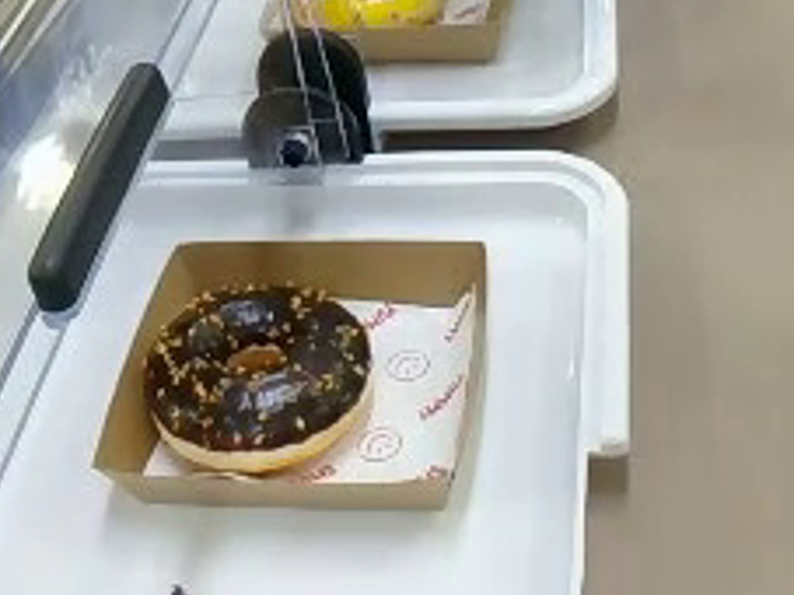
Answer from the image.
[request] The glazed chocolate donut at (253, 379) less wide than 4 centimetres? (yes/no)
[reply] No
